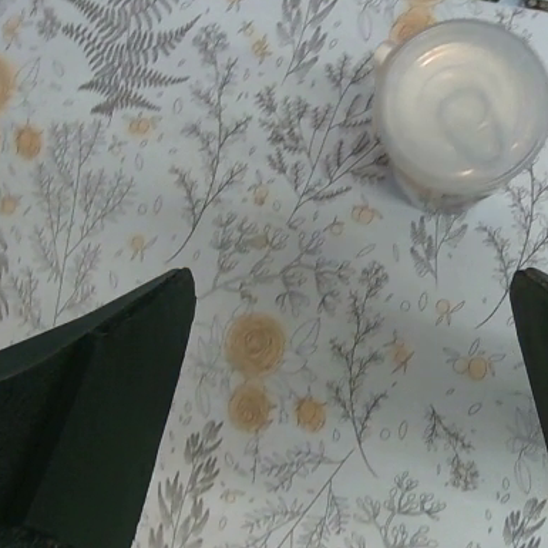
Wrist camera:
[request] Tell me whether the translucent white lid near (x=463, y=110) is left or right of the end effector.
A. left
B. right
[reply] B. right
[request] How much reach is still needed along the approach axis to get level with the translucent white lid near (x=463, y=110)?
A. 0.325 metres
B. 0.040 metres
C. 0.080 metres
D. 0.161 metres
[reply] C. 0.080 metres
